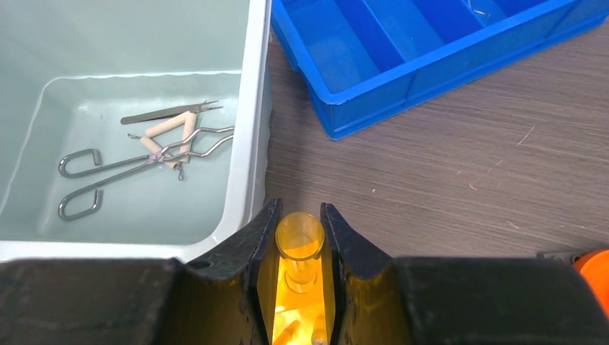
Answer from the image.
Operator: Tell me by how much point (463, 223) is farther from the camera than point (243, 198).
A: 2.9 inches B: 4.9 inches
Robot: B
Operator: ok so point (42, 39) and point (457, 324), which one is further away from the camera in this shot
A: point (457, 324) B: point (42, 39)
Robot: B
Operator: Work out how far point (265, 101) is from the camera's viewpoint.
A: 5.4 inches B: 11.1 inches C: 2.7 inches D: 1.3 inches
Robot: B
Operator: Give me the direct distance from point (42, 39) to point (243, 198).
A: 23.5 inches B: 5.3 inches C: 49.5 inches D: 11.2 inches
Robot: D
Operator: How far away from the viewer does point (437, 88) sit?
A: 12.5 inches B: 7.5 inches
Robot: A
Operator: Depth of point (263, 198) from the viewer?
A: 51.5 inches B: 12.0 inches C: 5.8 inches D: 24.9 inches
Robot: B
Operator: Distance of point (263, 198) relative to point (265, 101)?
A: 3.7 inches B: 7.0 inches
Robot: A
